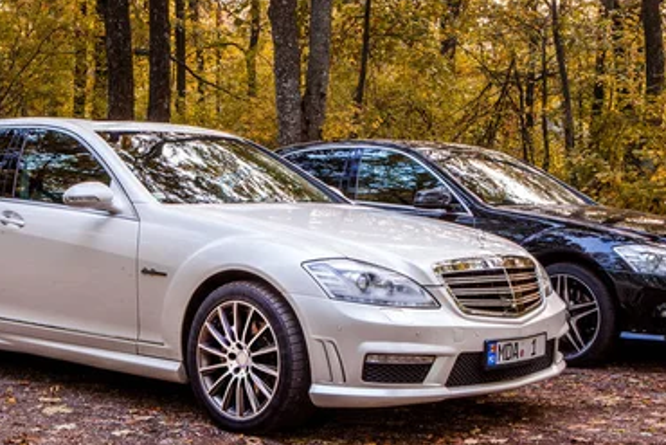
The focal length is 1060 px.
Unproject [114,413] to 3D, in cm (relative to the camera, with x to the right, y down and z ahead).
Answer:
(-122, 107, 586)

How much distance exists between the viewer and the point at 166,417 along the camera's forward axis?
5.78 meters

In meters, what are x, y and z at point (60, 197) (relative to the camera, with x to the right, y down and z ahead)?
(-1.65, -0.15, 6.31)

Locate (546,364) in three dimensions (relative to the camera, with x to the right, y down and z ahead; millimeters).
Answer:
(1179, 787, 5907)

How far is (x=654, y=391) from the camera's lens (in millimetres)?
6874

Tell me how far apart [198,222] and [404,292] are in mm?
1220

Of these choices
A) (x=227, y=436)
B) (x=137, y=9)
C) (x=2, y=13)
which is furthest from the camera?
(x=137, y=9)

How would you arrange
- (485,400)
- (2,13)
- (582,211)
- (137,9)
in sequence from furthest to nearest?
(137,9) → (2,13) → (582,211) → (485,400)

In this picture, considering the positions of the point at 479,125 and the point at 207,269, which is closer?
the point at 207,269

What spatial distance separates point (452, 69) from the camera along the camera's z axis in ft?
62.5

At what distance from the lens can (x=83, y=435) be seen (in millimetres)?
5373

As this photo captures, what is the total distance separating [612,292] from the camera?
7.62m

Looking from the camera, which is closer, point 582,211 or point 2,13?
point 582,211

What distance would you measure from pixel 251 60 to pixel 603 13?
1008 centimetres

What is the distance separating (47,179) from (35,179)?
11 centimetres

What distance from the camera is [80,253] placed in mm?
6032

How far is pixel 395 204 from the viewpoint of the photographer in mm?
8475

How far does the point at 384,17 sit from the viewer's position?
59.7ft

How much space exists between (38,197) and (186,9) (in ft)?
68.7

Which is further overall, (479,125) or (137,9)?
(137,9)

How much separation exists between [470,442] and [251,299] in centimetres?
134

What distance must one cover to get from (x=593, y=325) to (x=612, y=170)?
615 centimetres

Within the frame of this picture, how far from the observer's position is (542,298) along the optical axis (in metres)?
6.01
